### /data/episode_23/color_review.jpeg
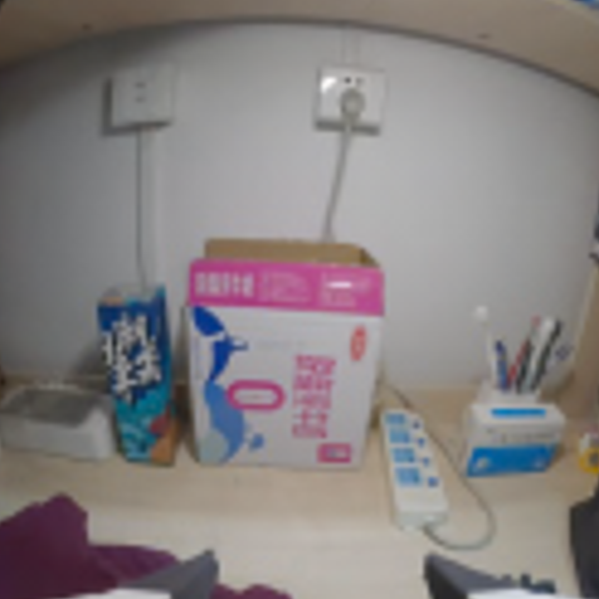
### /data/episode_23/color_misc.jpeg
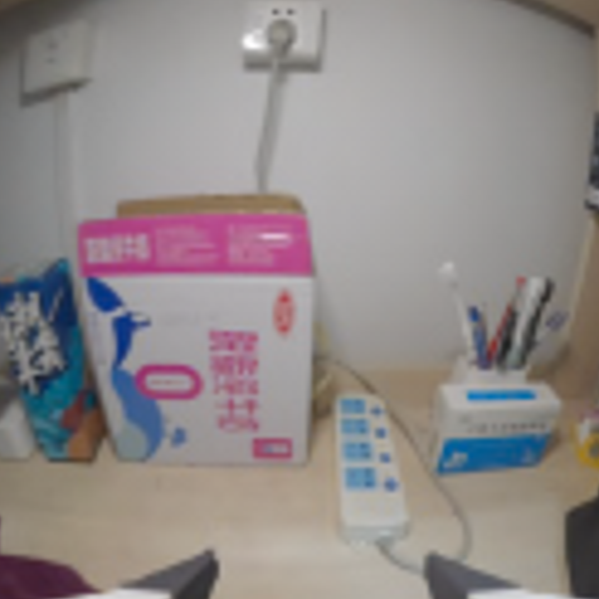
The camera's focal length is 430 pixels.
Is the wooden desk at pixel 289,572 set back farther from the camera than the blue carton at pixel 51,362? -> no
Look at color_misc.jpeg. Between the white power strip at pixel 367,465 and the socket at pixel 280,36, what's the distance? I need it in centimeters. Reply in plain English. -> Best guess: 47.9 cm.
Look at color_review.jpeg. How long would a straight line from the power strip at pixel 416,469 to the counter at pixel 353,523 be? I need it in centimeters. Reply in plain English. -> That's roughly 11.0 cm.
